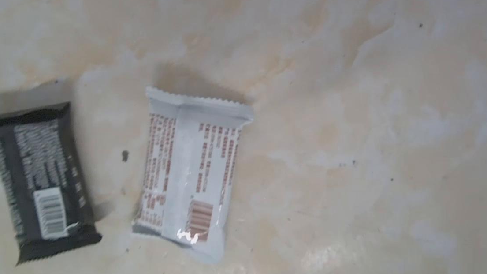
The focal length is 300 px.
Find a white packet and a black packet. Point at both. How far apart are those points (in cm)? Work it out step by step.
White packet: at (194, 125), depth ~ 15.1 cm
Black packet: at (32, 142), depth ~ 15.5 cm
Difference in the image plane ~ 8.5 cm
Depth difference = 15.5 - 15.1 = 0.4 cm
Distance = sqrt(difference in the image plane**2 + depth difference**2) = sqrt(8.5**2 + 0.4**2) = 8.5 cm
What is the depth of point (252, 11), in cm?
14.9
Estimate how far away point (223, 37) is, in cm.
15.2
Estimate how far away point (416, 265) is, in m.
0.16
